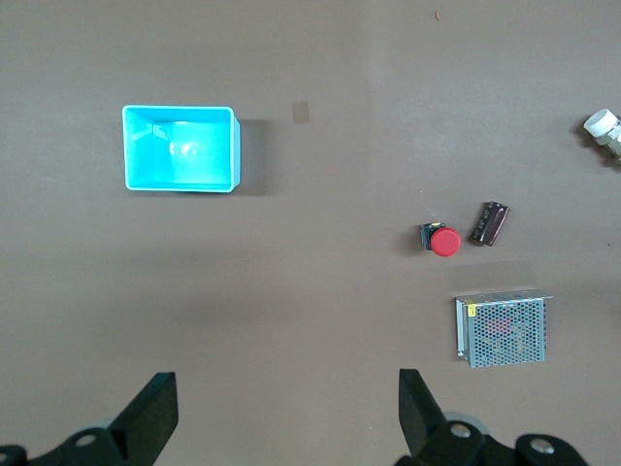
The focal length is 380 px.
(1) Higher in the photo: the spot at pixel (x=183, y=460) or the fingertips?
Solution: The fingertips are higher in the photo.
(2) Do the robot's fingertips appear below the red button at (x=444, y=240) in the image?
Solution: Yes.
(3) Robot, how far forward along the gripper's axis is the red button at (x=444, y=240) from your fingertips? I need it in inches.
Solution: Still 13.0 in.
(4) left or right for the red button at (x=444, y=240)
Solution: Right, no doubt.
